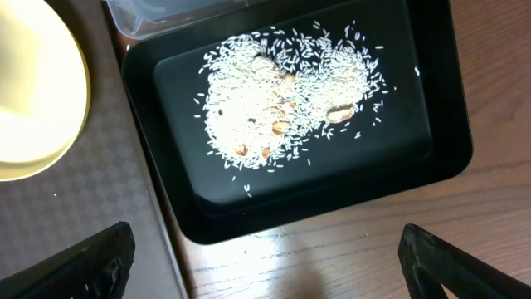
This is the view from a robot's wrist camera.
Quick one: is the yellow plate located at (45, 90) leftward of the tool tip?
yes
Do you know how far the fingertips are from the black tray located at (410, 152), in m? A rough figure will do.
about 0.24 meters
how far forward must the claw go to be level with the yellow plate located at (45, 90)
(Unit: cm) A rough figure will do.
about 19 centimeters
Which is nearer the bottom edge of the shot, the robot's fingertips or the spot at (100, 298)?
the spot at (100, 298)
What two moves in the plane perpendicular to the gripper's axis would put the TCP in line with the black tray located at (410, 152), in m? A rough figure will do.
right: 0.15 meters; down: 0.05 meters
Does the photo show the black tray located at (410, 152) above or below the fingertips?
above
